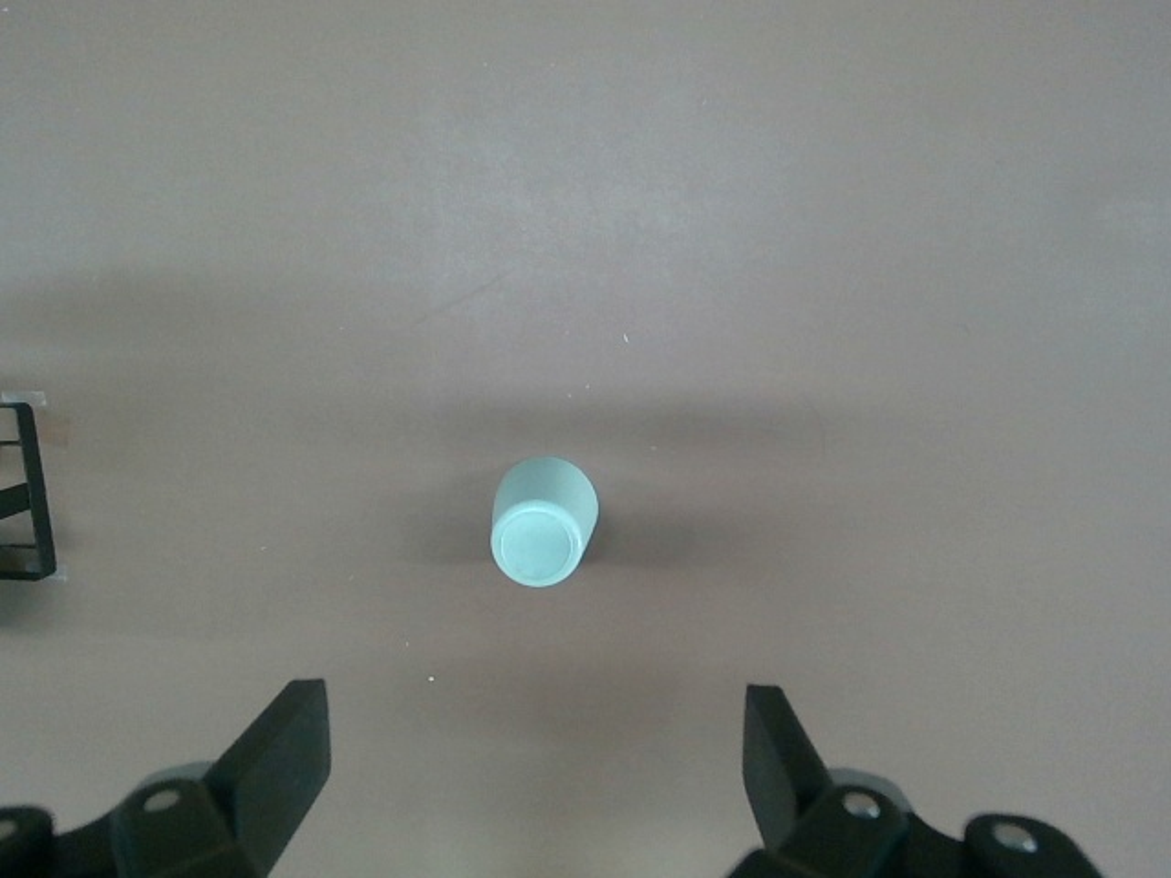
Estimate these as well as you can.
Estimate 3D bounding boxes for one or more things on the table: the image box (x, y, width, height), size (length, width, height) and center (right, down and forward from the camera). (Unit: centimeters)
- light blue cup: [490, 457, 108, 130], [6.4, 6.3, 8.7], [-2.4, 5.1, 47.3] cm

